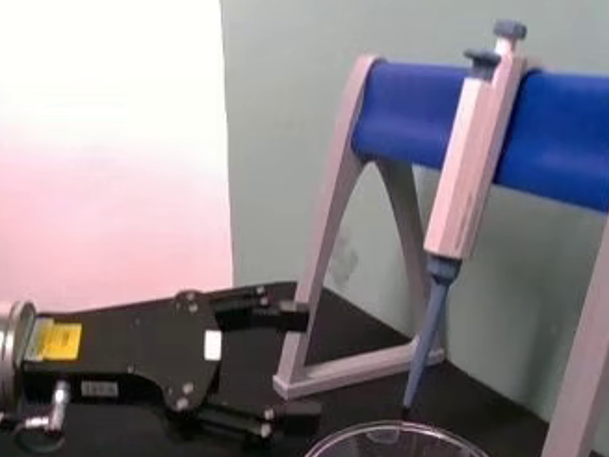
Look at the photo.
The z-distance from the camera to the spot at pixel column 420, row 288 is 25.3 inches.
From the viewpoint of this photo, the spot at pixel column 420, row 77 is 19.9 inches away.
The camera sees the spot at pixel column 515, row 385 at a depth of 23.1 inches.
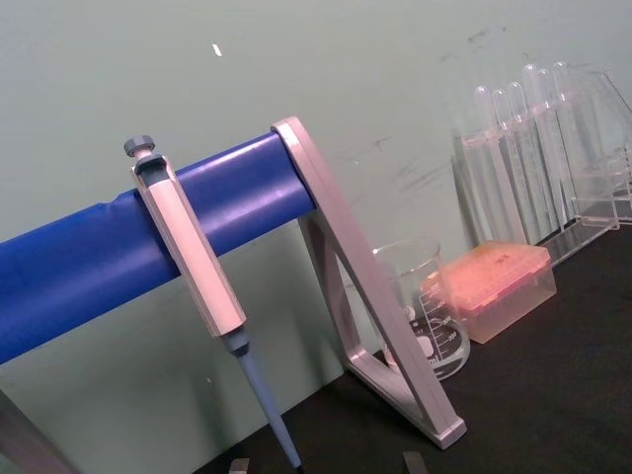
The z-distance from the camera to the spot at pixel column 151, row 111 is 14.6 inches.
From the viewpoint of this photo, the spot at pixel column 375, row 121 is 18.5 inches away.
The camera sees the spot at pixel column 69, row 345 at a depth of 13.6 inches.
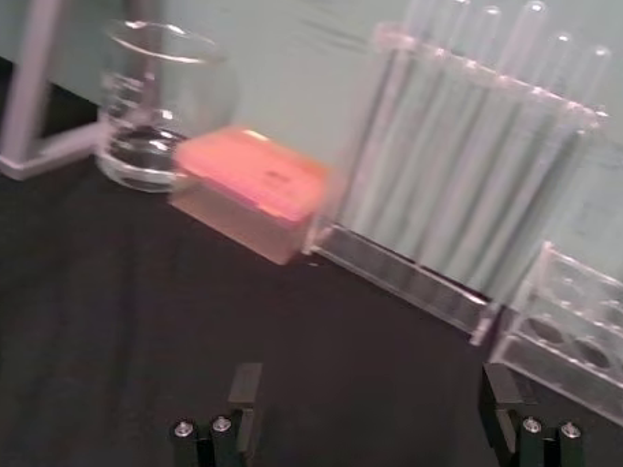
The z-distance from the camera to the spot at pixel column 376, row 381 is 13.5 inches.
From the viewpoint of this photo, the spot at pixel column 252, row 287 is 15.2 inches away.
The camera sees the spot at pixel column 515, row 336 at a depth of 15.0 inches.
